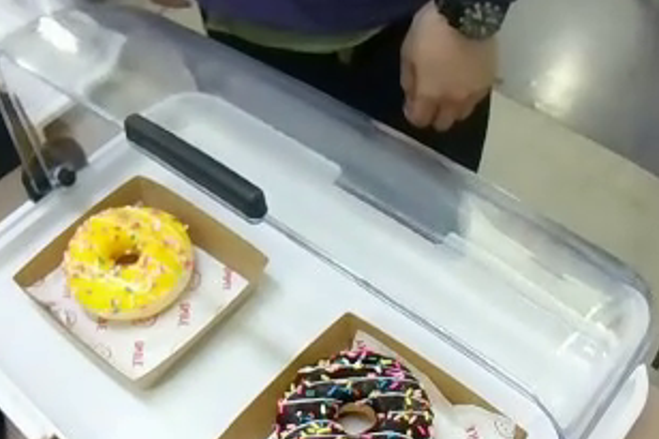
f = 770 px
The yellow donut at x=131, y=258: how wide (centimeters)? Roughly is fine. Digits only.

9

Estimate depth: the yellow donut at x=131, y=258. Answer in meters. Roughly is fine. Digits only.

0.56

